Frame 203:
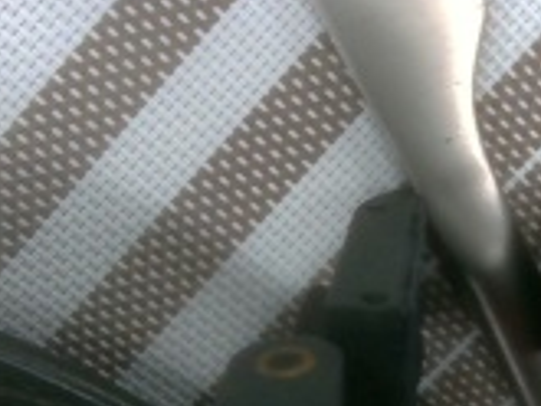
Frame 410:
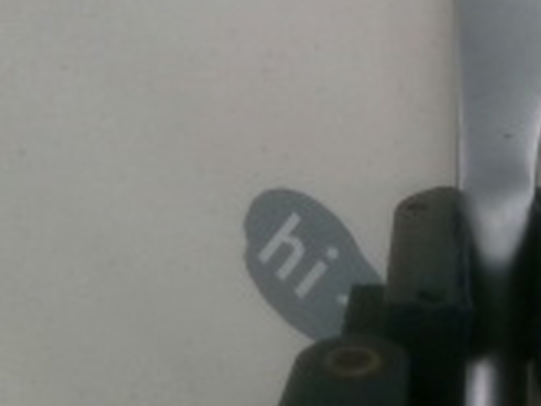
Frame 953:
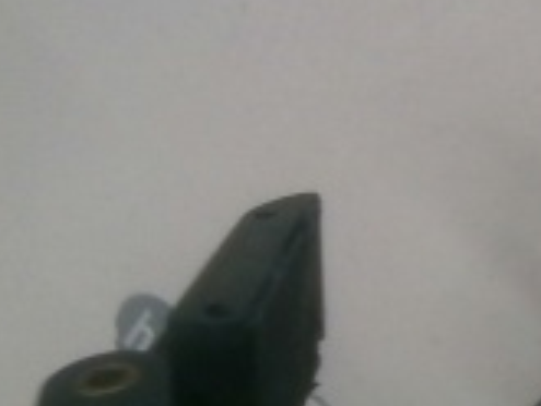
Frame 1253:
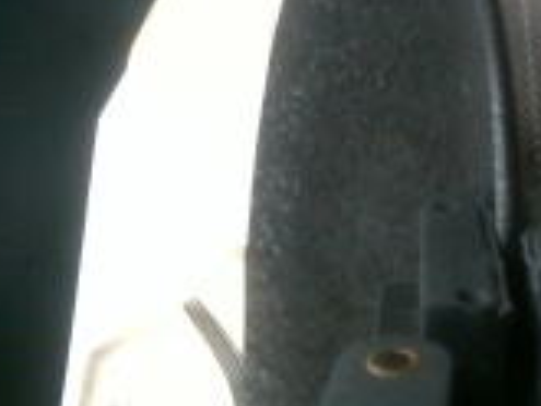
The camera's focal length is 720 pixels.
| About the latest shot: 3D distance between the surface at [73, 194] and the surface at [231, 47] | 114 cm. |
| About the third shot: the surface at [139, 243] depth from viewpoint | 19 cm. |
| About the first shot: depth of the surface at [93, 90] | 11 cm. |
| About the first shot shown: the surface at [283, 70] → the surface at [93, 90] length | 3 cm. |
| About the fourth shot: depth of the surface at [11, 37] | 150 cm. |
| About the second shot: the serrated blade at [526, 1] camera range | 8 cm. |
